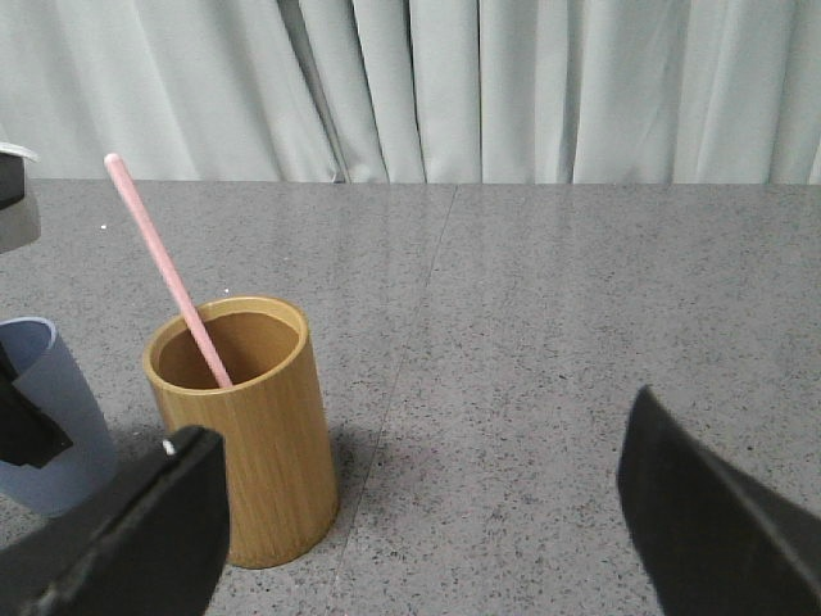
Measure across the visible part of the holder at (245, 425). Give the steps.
Physical size ≈ 14.9 cm
Edge pixels: (209, 303), (303, 553)
Apparent size = √((303 - 209)² + (553 - 303)²) = 267 px
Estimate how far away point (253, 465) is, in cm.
31.4
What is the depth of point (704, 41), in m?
0.66
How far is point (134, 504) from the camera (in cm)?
8.5
